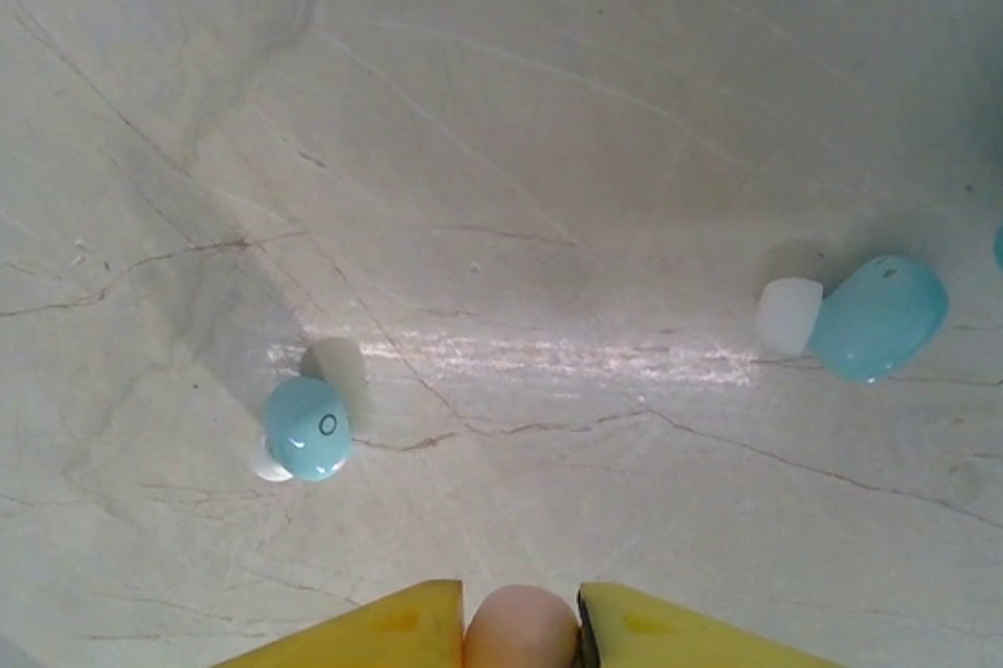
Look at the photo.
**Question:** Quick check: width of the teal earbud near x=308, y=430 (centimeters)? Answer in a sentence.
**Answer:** The estimated width of the teal earbud near x=308, y=430 is 1.6cm.

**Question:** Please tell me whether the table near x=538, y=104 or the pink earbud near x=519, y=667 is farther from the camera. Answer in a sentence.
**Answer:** Of the table near x=538, y=104 and the pink earbud near x=519, y=667, the camera is farther from the table.

